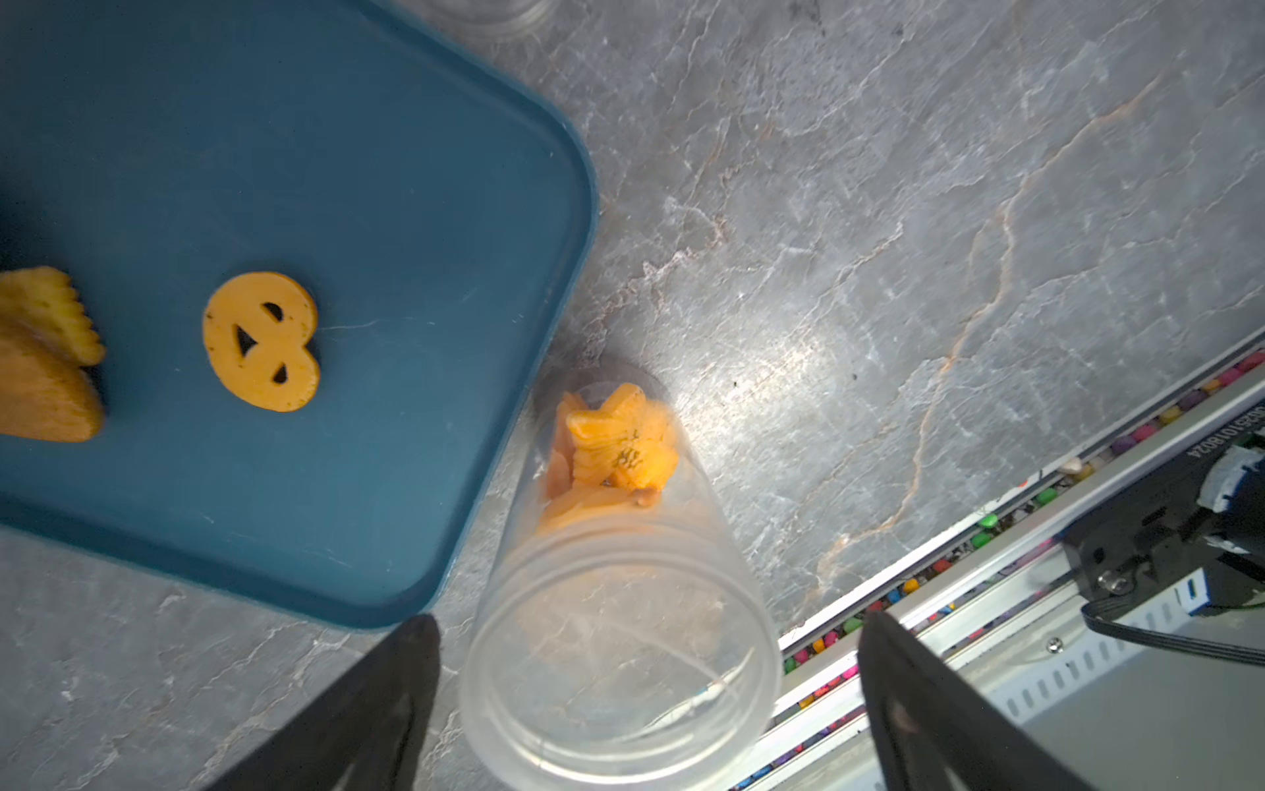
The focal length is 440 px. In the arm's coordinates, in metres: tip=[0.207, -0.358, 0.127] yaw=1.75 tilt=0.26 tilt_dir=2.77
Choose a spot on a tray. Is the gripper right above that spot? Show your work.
Tray: pixel (221, 138)
Spot straight below the gripper: (604, 447)
Error right in the picture: about -0.128 m
Error up in the picture: about 0.114 m
Picture right, in the arm's axes = (cos(yaw), sin(yaw)) = (cos(1.75), sin(1.75)) = (-0.178, 0.984)
Picture up, in the arm's axes = (-sin(yaw), cos(yaw)) = (-0.984, -0.178)
Move = error right * picture right + error up * picture up = -0.128 * (-0.178, 0.984) + 0.114 * (-0.984, -0.178) = (-0.089, -0.146) m
Target = tip + move = (0.207, -0.358) + (-0.089, -0.146) = (0.118, -0.504) m
Length of the move = sqrt((-0.089)^2 + (-0.146)^2) = 0.171 m
Lined up (within 0.02 m)? 0.171 >= 0.02, so no
